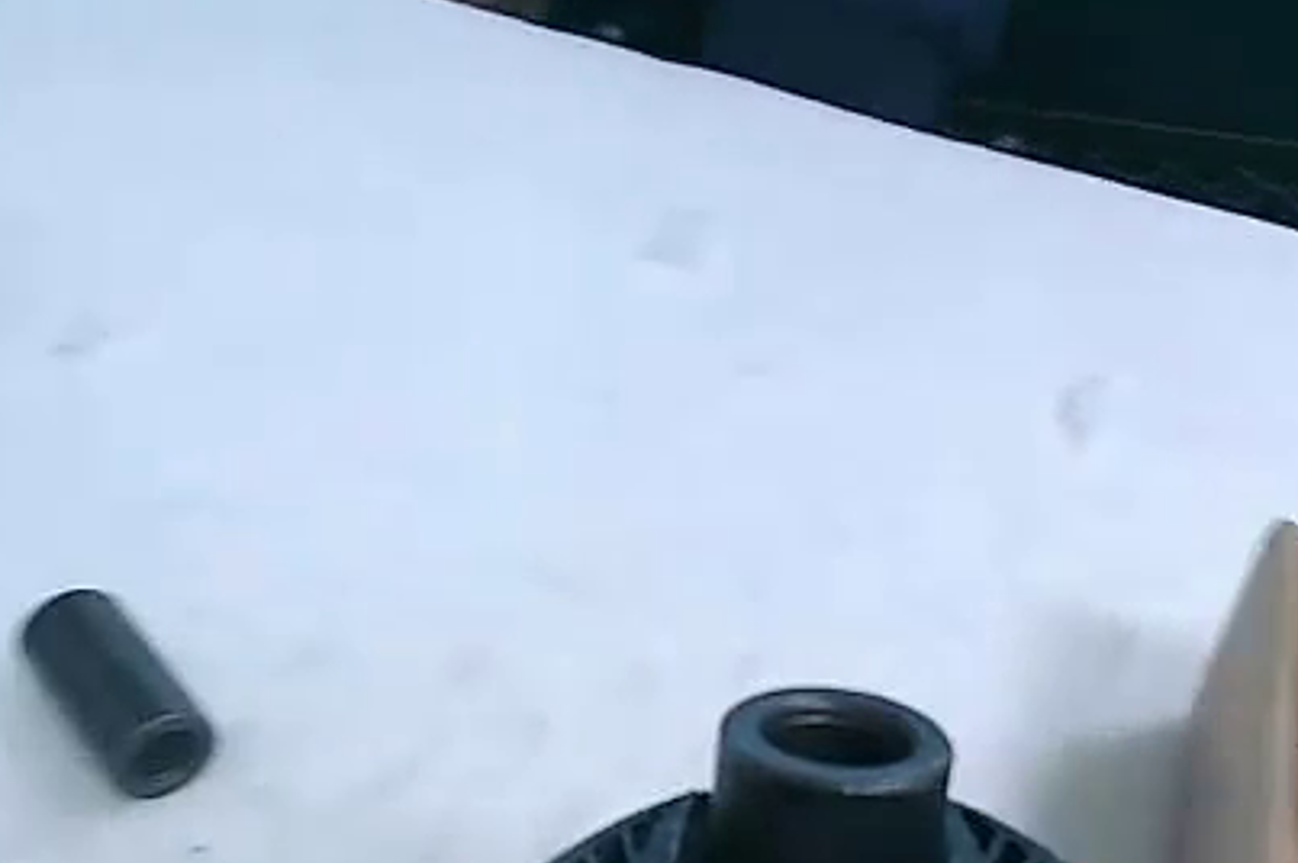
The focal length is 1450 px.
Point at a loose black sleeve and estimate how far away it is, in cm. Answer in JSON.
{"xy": [117, 693], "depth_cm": 23.9}
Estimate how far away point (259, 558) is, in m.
0.28
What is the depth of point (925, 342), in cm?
36.9
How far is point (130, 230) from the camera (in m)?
0.34
